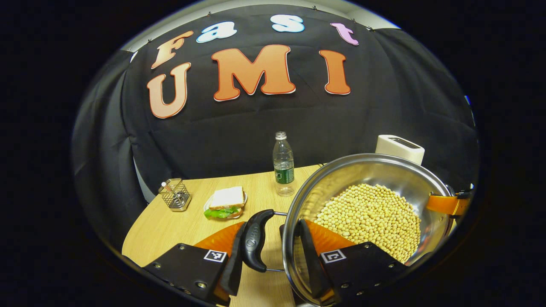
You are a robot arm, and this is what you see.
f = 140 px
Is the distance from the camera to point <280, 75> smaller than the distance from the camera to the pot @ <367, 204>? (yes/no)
no
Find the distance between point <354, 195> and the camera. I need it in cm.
~17.2 cm
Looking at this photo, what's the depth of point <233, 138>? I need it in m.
~0.631 m
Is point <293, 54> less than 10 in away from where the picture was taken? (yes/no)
no
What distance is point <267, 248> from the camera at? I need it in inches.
~9.6 in
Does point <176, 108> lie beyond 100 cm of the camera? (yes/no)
no
